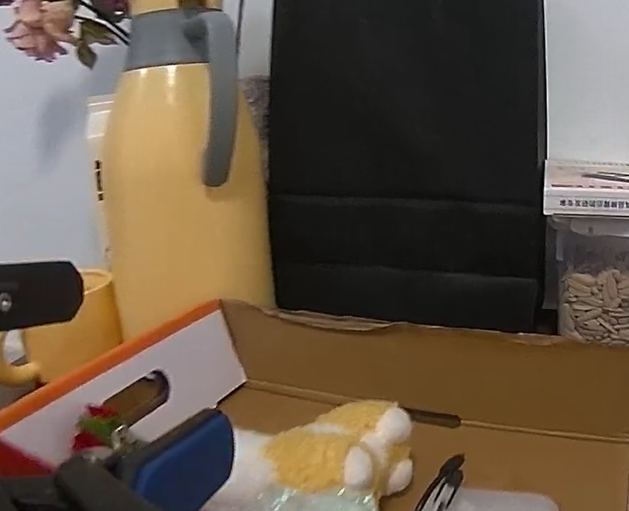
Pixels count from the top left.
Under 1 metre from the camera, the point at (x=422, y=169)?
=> Yes.
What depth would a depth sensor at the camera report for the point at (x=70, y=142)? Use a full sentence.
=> By my estimate, the point at (x=70, y=142) is 0.844 metres from the camera.
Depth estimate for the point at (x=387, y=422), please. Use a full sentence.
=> The distance from the camera to the point at (x=387, y=422) is 0.321 metres.
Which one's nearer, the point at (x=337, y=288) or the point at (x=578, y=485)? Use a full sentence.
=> Comparing how far the point at (x=337, y=288) and the point at (x=578, y=485) are from the camera, the nearer is the point at (x=578, y=485).
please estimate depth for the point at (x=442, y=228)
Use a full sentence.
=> The picture puts the point at (x=442, y=228) at a depth of 0.538 metres.
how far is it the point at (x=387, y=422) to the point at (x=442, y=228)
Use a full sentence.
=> As the crow flies, the point at (x=387, y=422) to the point at (x=442, y=228) is 0.254 metres.
